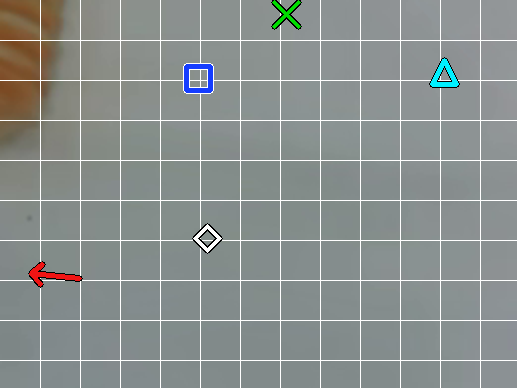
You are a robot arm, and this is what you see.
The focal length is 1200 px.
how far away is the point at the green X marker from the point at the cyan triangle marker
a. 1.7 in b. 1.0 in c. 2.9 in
c. 2.9 in
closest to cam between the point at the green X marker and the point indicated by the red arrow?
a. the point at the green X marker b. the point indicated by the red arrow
b. the point indicated by the red arrow
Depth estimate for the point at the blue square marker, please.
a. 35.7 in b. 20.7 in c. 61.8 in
b. 20.7 in
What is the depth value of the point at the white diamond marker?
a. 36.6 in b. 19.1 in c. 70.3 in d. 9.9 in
b. 19.1 in
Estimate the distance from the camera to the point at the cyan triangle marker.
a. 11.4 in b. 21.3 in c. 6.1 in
b. 21.3 in
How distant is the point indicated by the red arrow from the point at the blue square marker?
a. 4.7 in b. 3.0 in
a. 4.7 in
